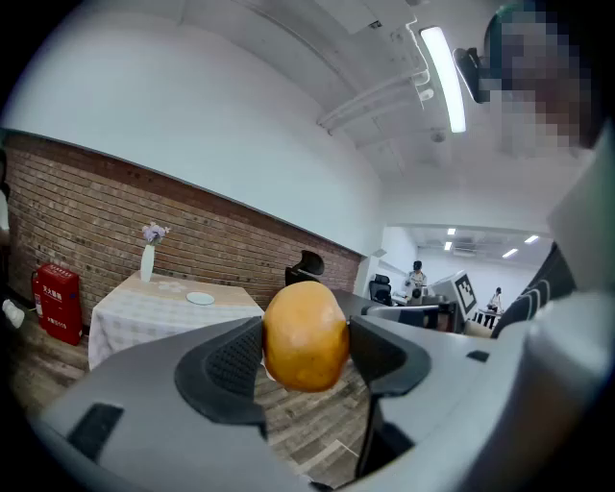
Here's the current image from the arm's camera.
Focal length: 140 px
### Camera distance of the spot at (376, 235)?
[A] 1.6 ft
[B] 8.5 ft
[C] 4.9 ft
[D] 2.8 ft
B

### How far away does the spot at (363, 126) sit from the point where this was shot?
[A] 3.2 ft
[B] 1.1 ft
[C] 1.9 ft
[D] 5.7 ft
D

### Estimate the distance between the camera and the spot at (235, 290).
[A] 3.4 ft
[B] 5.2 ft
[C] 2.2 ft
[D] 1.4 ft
A

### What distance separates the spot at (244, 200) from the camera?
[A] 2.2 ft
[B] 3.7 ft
B

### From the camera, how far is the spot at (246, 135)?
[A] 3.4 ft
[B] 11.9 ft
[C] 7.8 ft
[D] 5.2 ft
A

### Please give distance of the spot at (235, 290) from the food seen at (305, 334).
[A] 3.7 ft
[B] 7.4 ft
A

